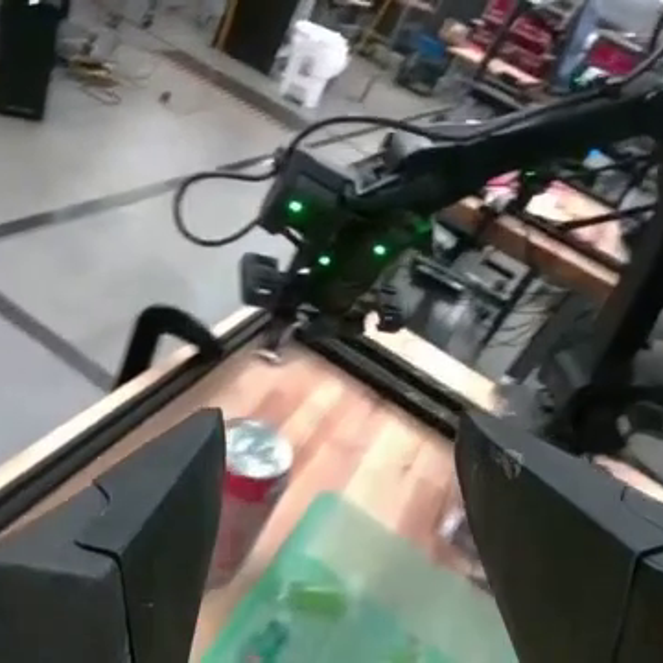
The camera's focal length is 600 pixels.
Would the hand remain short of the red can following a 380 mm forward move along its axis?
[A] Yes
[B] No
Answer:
[B] No
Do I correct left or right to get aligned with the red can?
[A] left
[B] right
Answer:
[A] left
